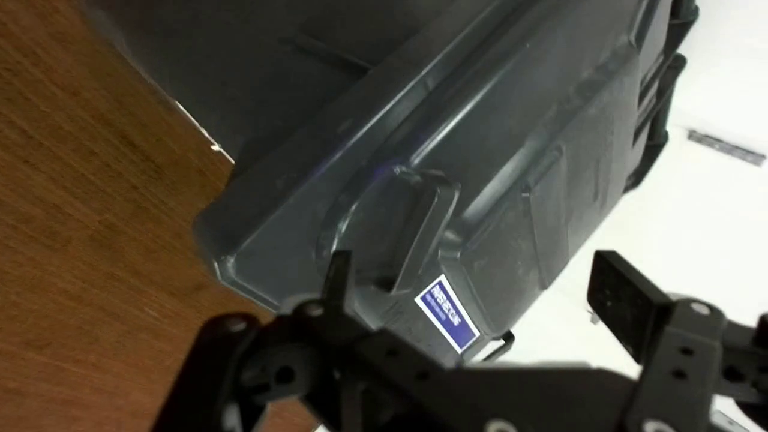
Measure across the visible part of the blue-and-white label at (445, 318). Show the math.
True size ≈ 3.4 cm
Opposite edges: (436, 326), (461, 305)
Size in the image = √((461 - 436)² + (326 - 305)²) = 33 px
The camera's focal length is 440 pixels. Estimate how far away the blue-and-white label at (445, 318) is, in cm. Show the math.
Depth = focal length · true size / size in the image = 440 · 3.4 / 33 = 45.3 cm
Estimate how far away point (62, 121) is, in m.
1.041
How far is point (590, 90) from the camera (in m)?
0.380
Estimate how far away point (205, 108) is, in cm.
50.2
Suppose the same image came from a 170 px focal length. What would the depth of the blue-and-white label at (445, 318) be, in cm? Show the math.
Depth = focal length · true size / size in the image = 170 · 3.4 / 33 = 17.5 cm
